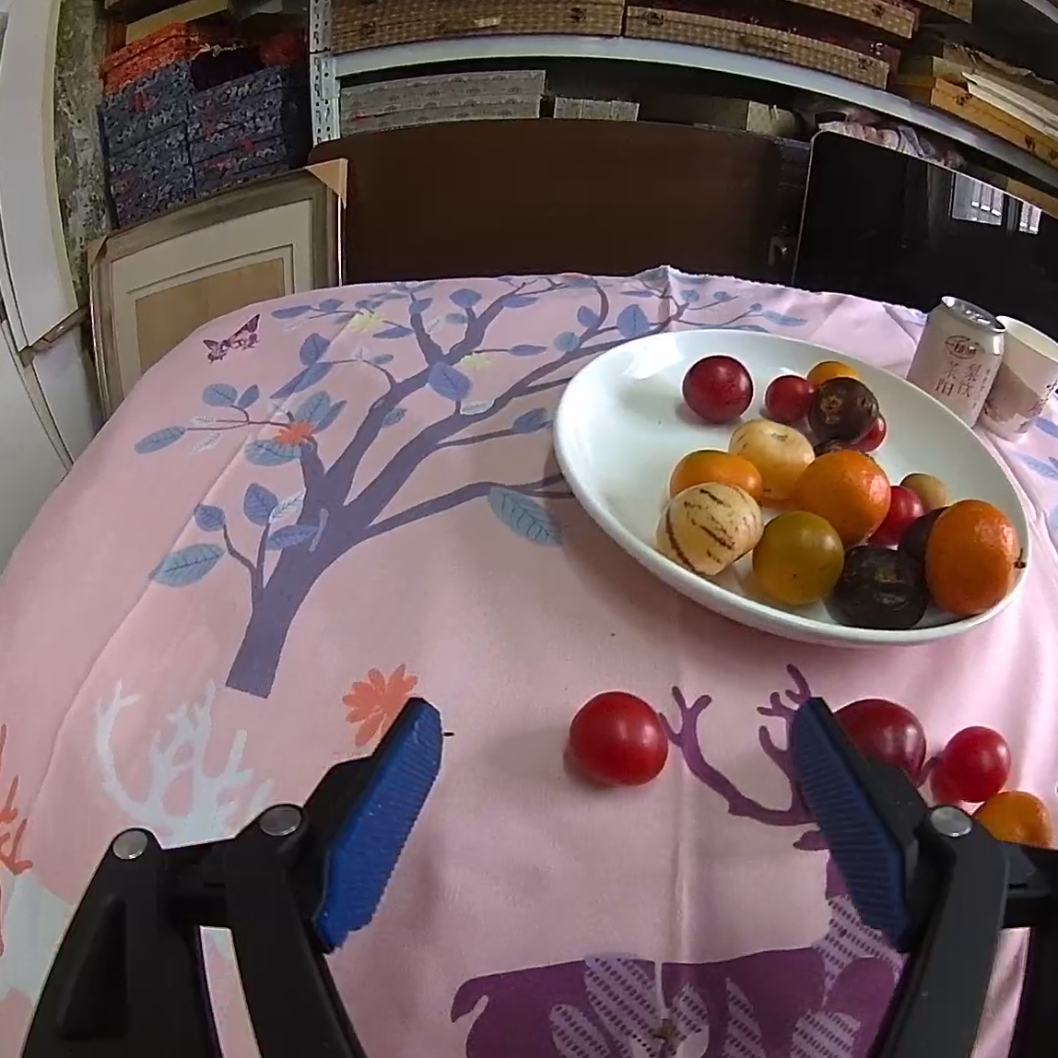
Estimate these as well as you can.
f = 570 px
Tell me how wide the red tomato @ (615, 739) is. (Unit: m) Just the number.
0.030

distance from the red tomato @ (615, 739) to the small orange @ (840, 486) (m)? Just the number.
0.139

